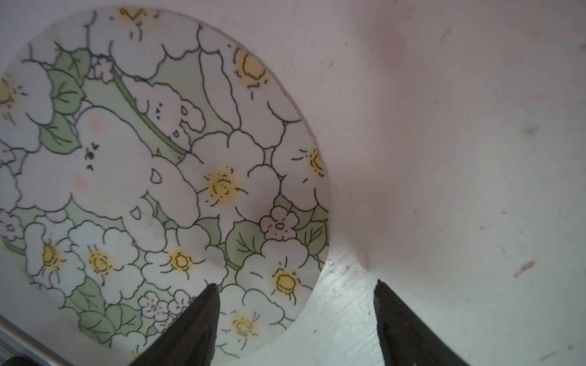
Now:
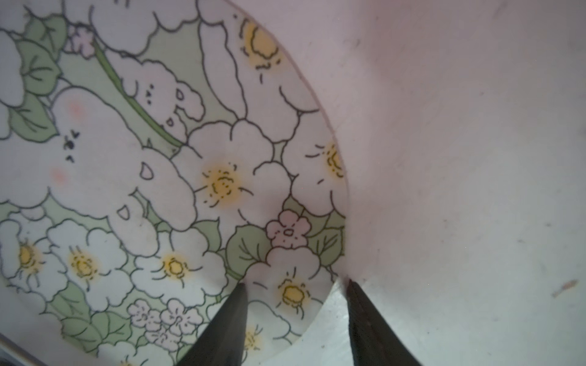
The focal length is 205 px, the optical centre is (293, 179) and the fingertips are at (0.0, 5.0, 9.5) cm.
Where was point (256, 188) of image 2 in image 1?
[250, 188]
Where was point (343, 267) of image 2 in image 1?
[329, 255]
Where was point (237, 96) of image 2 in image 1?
[232, 111]
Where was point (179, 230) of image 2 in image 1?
[184, 227]
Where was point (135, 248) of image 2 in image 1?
[146, 244]
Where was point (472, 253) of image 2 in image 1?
[440, 239]
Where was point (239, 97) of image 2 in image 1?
[234, 111]
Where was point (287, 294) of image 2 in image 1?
[281, 282]
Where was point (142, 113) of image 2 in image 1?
[153, 127]
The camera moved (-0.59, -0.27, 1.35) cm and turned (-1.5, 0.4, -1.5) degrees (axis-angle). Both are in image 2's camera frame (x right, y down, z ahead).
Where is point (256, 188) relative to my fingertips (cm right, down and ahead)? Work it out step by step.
In image 1: (250, 188)
Lens distortion: small
Without the rotation = (250, 188) rotated by (1.5, -0.4, 1.5) degrees = (248, 181)
Disparity in x = 248 − 256 = -8 px, too small to triangulate
Depth by eye ≈ 8.7 cm
Right of the camera = (x − centre x) × depth / focal length = (256 − 293) × 8.7 / 205 = -1.6 cm
Down from the camera = (y − centre y) × depth / focal length = (188 − 179) × 8.7 / 205 = 0.4 cm
From the fingertips = (right, down, depth) − fingertips = (-1.6, 0.4, 8.7) − (0.0, 5.0, 9.5) = (-1.6, -4.6, -0.8) cm
If I closed now, would that point be between the fingertips? no
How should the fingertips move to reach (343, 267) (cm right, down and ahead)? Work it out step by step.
In image 1: (329, 255)
Lens distortion: small
Without the rotation = (329, 255) rotated by (1.5, -0.4, 1.5) degrees = (325, 250)
Disparity in x = 325 − 343 = -18 px
Pixels from centre = 325 − 293 = 32 px
Depth = (focal length × move right − pixels from centre × move ahead) / disparity = (205 × (-0.59) − 32 × 1.35) / (-18) = (-120.95 − 43.2) / (-18) = -164.15 / (-18) = 9.1 cm
Right of the camera ≈ 2.2 cm
Down from the camera ≈ 3.6 cm
From the fingertips = (right, down, depth) − fingertips = (2.2, 3.6, 9.1) − (0.0, 5.0, 9.5) = (2.2, -1.4, -0.4) cm
If I closed now, would that point be between the fingertips? maybe
